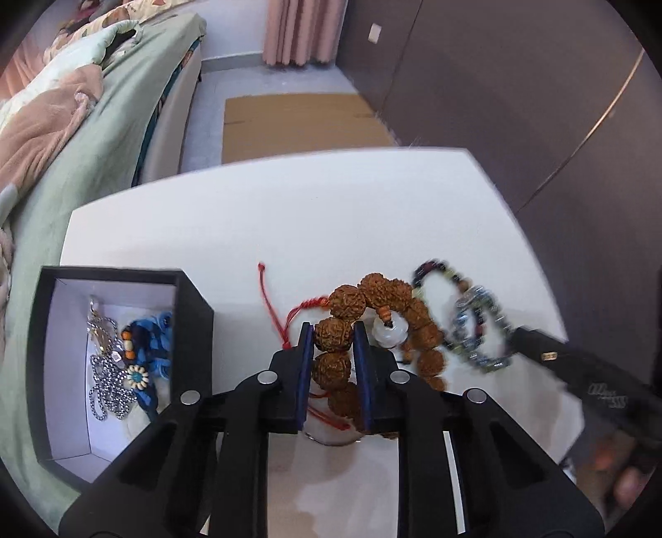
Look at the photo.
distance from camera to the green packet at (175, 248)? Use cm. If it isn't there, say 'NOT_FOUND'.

NOT_FOUND

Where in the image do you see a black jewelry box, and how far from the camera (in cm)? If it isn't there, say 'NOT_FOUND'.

(194, 314), 10.5 centimetres

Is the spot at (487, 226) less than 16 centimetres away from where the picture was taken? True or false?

False

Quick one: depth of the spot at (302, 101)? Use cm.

101.5 centimetres

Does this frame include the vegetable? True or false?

False

